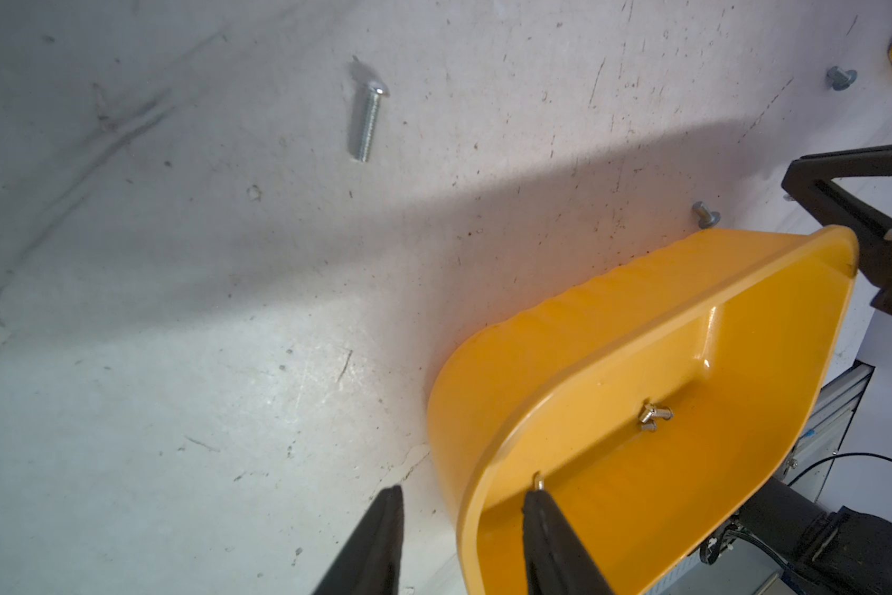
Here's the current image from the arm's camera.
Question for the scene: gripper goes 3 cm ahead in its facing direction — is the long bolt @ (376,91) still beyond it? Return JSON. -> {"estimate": true}
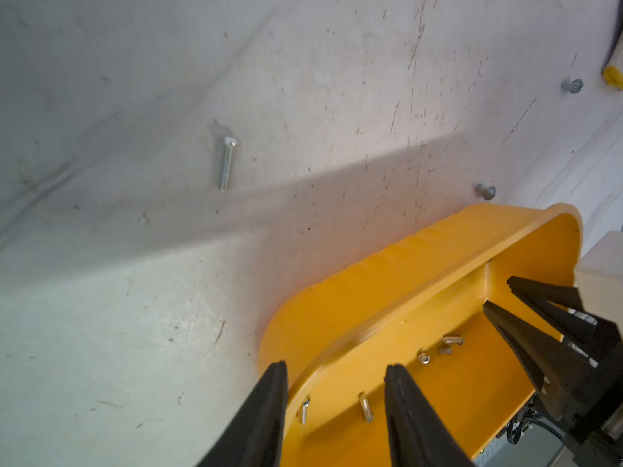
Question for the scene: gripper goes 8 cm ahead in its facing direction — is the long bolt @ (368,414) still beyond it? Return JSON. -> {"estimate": false}
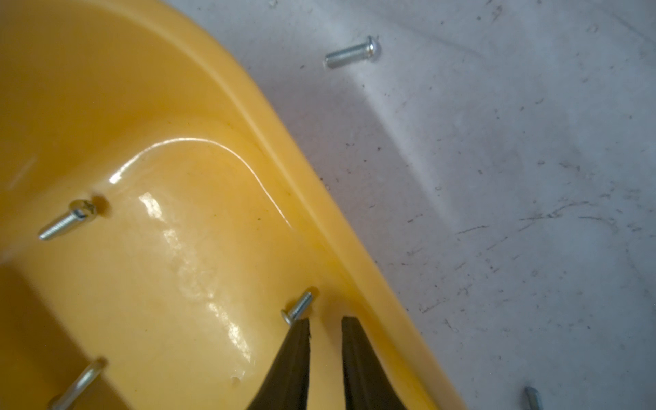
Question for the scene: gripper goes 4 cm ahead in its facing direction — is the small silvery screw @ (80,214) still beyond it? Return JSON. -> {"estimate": false}
